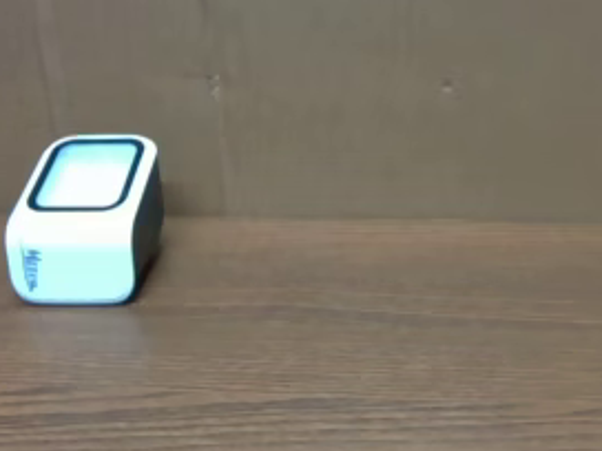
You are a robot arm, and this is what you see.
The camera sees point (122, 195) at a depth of 52.6 centimeters.
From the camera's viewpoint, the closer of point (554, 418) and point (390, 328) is point (554, 418).
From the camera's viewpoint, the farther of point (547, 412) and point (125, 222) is point (125, 222).
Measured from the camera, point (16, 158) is 68.0 centimeters away.
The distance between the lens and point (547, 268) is 53.3 centimeters.
